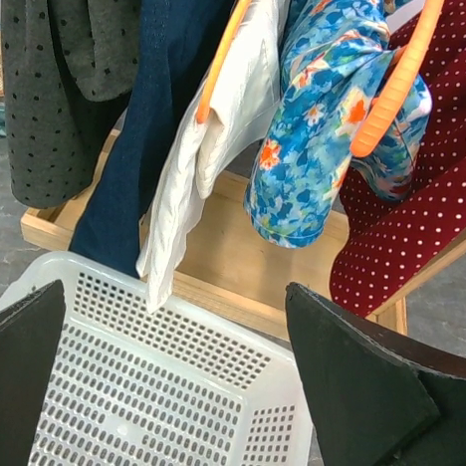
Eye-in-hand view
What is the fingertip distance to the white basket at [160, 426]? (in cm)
38.7
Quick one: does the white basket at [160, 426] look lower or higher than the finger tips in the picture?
lower
